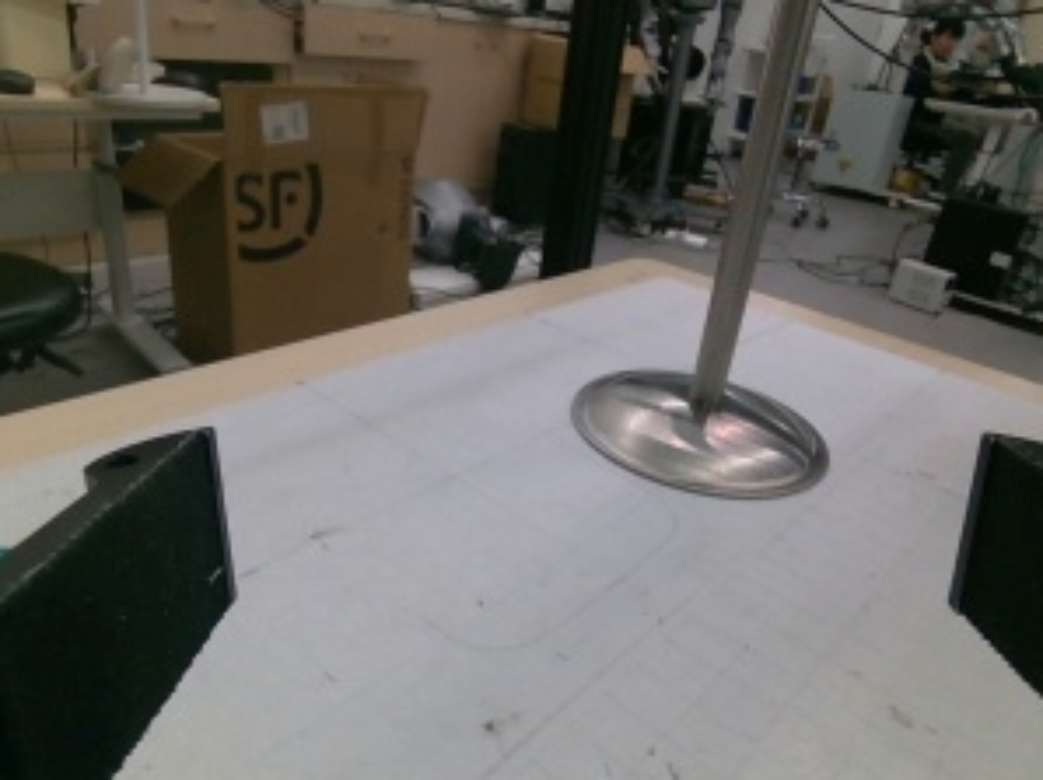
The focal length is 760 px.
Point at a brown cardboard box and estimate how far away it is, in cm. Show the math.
Pixel: (281, 190)
Opposite edges: (169, 222), (411, 222)
Apparent span = 411 − 169 = 242 px
Actual span ≈ 56.4 cm
Depth = focal length × actual span ÷ apparent span = 760 × 56.4 ÷ 242 = 177.1 cm
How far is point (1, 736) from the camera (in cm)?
6.0
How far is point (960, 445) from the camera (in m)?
0.47
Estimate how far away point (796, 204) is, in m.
4.47
